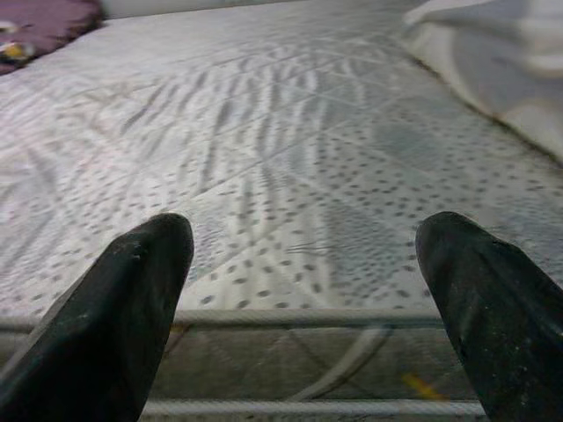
pixel 75,194 vs pixel 375,319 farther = pixel 75,194
larger camera distance pixel 292,246 or pixel 264,321 = pixel 292,246
depth to pixel 99,127 (centimetres) = 53.0
pixel 139,43 z-depth (centimetres) = 94.6
pixel 153,57 z distance from camera (centimetres) = 81.8
line length pixel 264,321 to pixel 99,127 (centimetres) = 43.5
